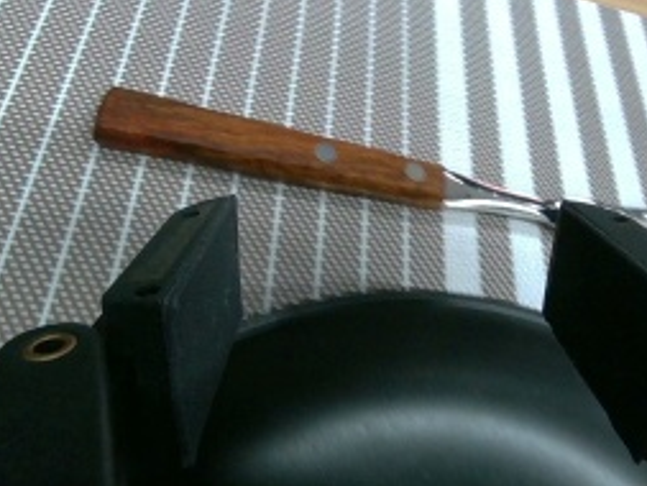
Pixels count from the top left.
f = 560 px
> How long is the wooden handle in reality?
10.0 cm.
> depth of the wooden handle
15.1 cm.
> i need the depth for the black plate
10.5 cm.
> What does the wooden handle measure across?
1.5 cm.
